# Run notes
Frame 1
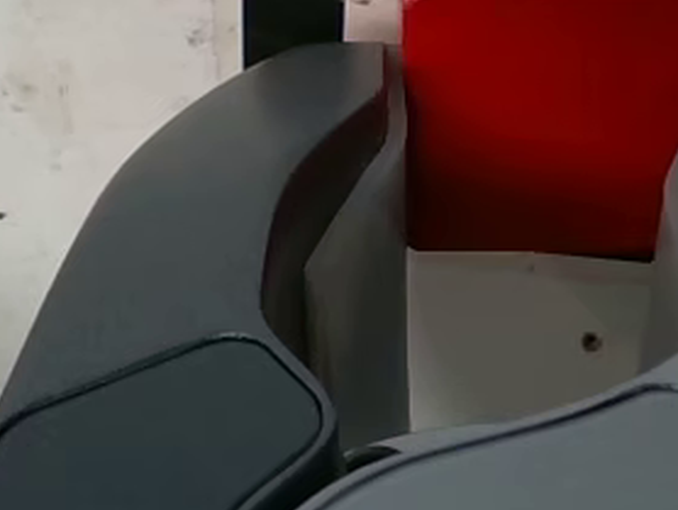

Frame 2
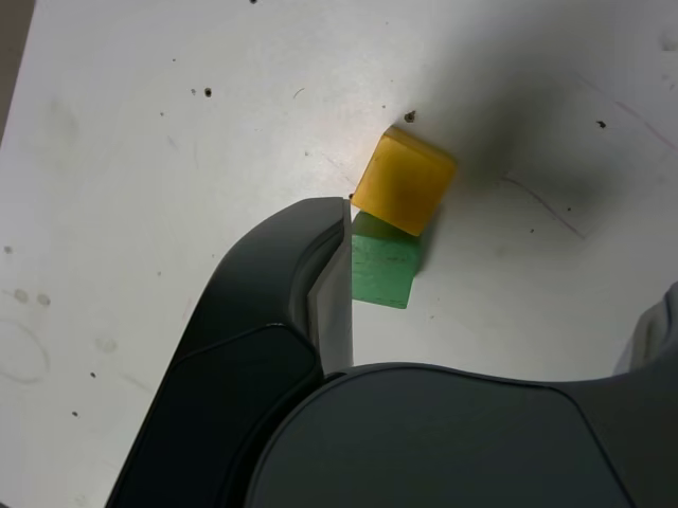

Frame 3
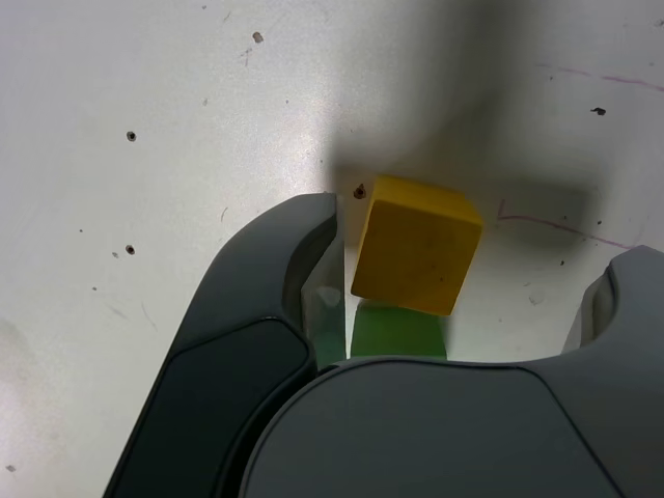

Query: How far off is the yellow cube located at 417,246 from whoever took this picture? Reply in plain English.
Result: Somewhere near 0.150 m.
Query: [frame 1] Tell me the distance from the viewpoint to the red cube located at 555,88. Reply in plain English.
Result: Somewhere near 0.113 m.
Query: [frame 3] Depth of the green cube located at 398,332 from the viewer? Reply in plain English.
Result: Its depth is about 0.182 m.
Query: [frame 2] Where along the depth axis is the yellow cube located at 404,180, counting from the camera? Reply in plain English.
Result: That's 0.211 m.
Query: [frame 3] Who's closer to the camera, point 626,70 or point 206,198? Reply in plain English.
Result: I'd say point 626,70.
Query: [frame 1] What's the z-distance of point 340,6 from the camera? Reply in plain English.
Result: Point 340,6 sits about 0.162 m away.
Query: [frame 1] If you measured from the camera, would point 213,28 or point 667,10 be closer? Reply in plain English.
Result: Point 667,10 is nearer the lens.
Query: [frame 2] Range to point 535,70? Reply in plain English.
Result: It's roughly 0.214 m from the lens.
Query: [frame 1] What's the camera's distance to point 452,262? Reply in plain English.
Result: It's about 0.188 m away.
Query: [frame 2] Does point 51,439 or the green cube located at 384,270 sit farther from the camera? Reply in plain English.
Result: Point 51,439.
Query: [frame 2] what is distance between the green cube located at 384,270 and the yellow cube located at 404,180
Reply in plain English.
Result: About 0.051 m.
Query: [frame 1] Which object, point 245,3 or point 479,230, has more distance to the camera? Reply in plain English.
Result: point 245,3
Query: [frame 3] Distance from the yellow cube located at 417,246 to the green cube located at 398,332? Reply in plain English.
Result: I get 0.050 m.
